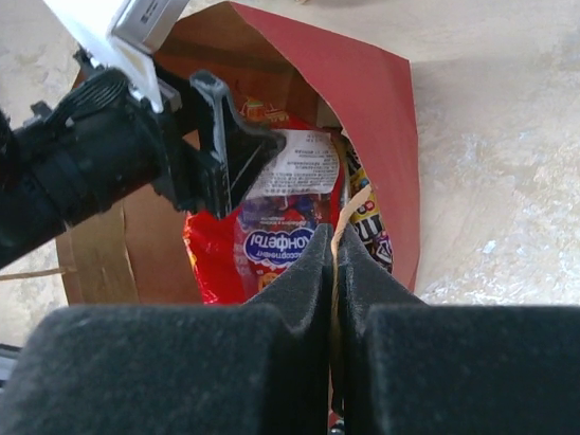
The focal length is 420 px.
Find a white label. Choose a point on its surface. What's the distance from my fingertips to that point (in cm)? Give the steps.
Where the fingertips would meet: pixel (335, 230), depth ≈ 15.0 cm
White label: pixel (301, 165), depth ≈ 36.0 cm
Ahead = object depth - fingertip depth = 36.0 - 15.0 = 21.0 cm
Right of the fingertips ≈ -3.1 cm
Down from the fingertips ≈ -3.4 cm
Straight-line distance = sqrt(ahead^2 + right^2 + down^2) = sqrt(21.0^2 + (-3.1)^2 + (-3.4)^2) = 21.5 cm
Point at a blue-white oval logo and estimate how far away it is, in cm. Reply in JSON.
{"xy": [279, 242], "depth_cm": 36.1}
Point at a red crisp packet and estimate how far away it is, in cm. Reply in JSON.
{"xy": [220, 250], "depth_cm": 33.4}
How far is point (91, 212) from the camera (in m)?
0.22
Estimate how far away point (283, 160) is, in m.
0.34
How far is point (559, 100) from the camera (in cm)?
40.8
